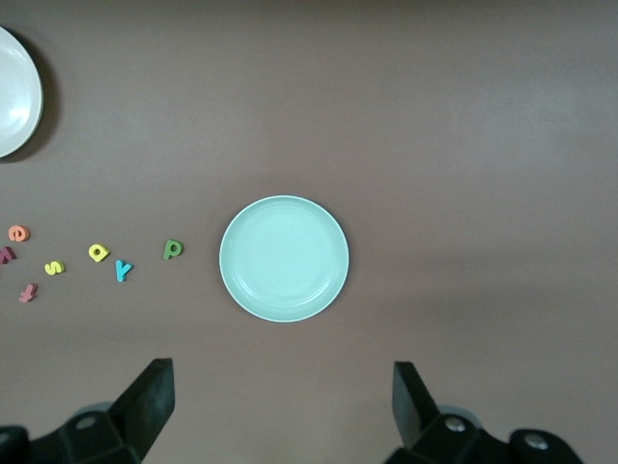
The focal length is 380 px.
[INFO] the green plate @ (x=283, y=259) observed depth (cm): 60
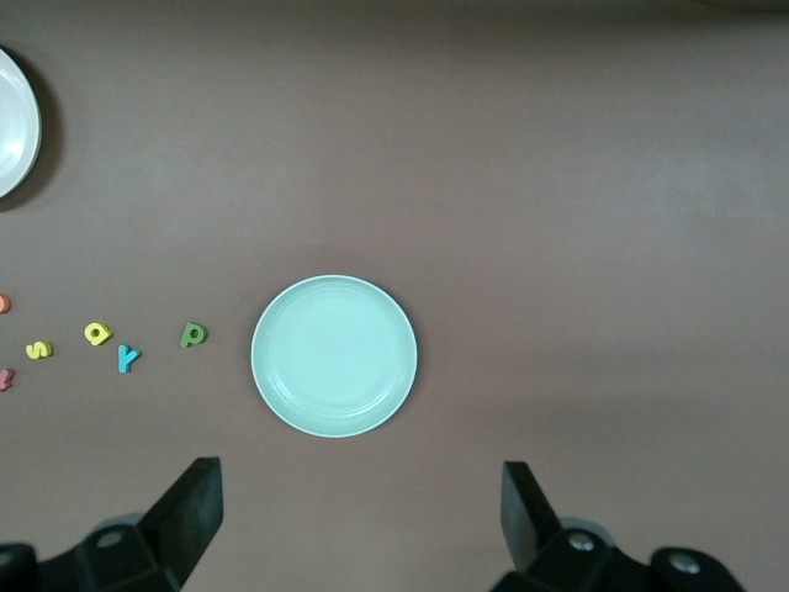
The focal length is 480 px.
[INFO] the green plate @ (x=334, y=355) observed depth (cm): 59
